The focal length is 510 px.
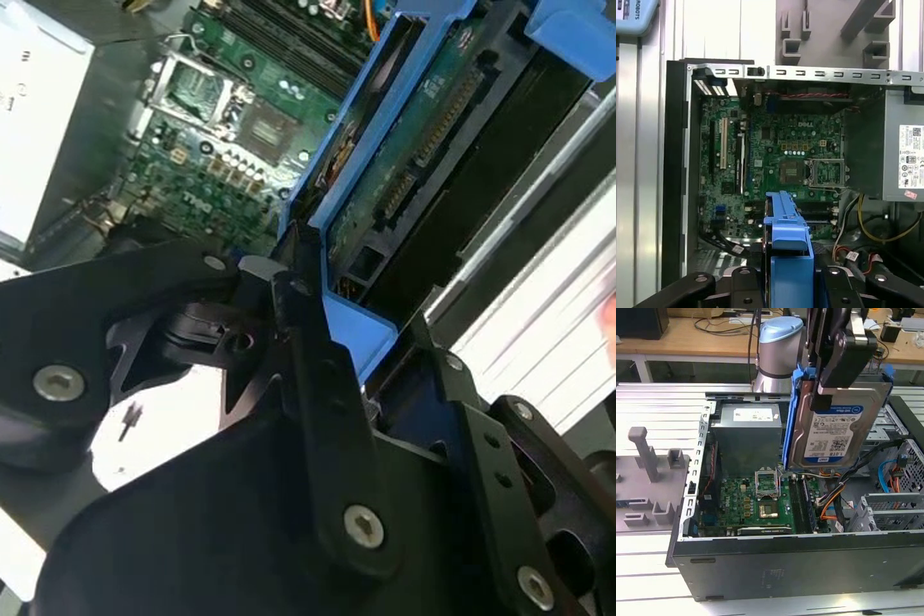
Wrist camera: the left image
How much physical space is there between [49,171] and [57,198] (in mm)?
37

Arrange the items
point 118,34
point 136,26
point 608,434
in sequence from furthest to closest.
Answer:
1. point 608,434
2. point 136,26
3. point 118,34

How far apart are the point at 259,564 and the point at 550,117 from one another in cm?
10.1

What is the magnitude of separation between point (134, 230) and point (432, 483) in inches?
13.45

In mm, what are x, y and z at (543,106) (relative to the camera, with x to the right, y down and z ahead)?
(49, -42, 104)

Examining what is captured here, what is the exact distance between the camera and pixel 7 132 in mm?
281

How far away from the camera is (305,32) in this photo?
366mm

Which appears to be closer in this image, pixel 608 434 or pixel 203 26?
pixel 203 26

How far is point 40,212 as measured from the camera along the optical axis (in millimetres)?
308

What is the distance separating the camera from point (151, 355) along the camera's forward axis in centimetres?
10.3

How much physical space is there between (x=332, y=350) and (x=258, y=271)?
35mm

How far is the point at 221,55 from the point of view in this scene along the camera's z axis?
1.259 feet

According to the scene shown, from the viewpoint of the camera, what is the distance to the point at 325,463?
0.069 metres

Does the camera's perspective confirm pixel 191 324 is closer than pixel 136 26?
Yes

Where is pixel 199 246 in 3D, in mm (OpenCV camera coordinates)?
(-24, -13, 113)

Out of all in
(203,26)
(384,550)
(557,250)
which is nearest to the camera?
(384,550)

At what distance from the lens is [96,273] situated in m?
0.090

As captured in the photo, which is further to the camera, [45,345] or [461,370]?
[461,370]

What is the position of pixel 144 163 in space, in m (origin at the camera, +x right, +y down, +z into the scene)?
(-0.137, -0.121, 0.428)

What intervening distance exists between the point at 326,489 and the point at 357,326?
59 millimetres

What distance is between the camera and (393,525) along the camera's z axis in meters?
0.065

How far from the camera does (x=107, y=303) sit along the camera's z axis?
0.084 meters

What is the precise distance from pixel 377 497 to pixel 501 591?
0.75 inches
